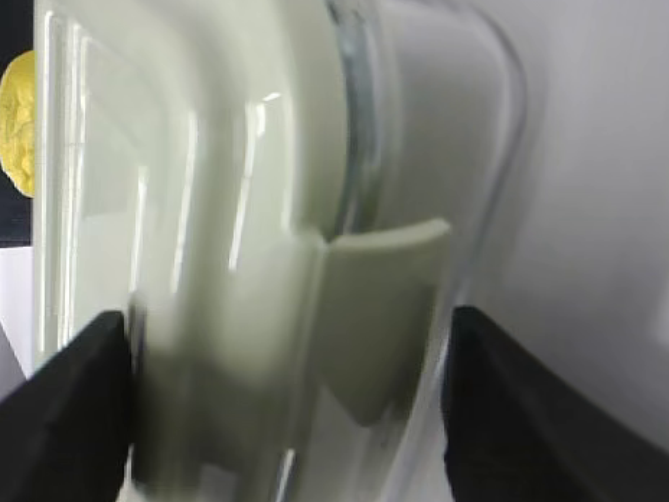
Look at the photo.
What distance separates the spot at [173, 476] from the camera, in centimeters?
Around 11.3 cm.

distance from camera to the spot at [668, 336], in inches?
Depth: 3.9 in.

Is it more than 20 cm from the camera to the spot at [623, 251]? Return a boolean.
False

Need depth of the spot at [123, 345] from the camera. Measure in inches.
4.2 in or so.

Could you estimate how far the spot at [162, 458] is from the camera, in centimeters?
Estimated at 11.4 cm.

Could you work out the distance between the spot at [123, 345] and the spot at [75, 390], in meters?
approx 0.017 m

